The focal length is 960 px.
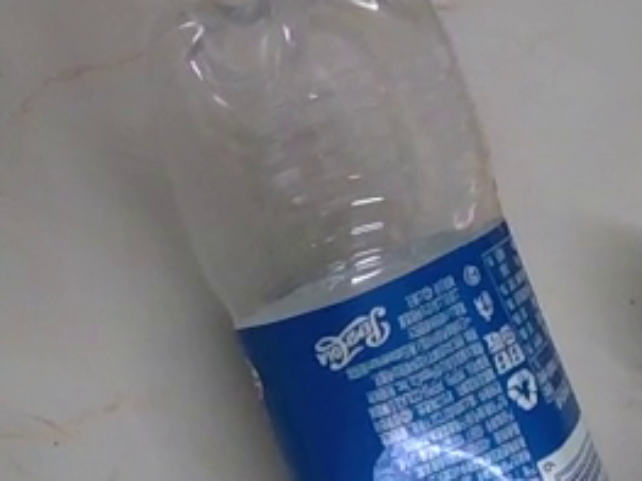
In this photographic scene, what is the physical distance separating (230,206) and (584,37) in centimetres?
15.2

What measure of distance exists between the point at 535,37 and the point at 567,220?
0.05 metres

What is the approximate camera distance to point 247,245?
0.601 feet

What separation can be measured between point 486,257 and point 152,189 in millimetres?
73

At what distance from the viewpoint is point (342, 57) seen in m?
0.18

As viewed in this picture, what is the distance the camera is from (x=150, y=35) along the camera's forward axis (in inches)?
8.53

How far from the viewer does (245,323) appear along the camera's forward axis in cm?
18.5

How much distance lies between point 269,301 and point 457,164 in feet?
0.15

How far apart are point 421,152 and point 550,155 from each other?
0.323 feet

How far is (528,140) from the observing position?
0.895 ft

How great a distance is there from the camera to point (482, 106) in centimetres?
26.6

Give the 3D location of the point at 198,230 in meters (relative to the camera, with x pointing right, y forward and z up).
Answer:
(-0.025, 0.193, 0.002)

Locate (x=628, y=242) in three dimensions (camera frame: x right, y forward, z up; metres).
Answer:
(0.085, 0.285, 0.000)

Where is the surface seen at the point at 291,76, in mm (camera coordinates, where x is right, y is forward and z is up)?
(-5, 179, 31)

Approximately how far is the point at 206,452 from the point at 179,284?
0.04m

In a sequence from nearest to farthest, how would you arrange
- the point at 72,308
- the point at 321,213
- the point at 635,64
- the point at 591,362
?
1. the point at 321,213
2. the point at 72,308
3. the point at 591,362
4. the point at 635,64

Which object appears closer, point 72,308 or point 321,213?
point 321,213

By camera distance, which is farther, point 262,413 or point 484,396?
point 262,413

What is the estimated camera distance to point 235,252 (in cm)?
18.5

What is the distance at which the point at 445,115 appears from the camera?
193mm

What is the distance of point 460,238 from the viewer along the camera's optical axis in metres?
0.19

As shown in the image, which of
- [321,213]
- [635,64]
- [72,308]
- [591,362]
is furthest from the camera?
[635,64]
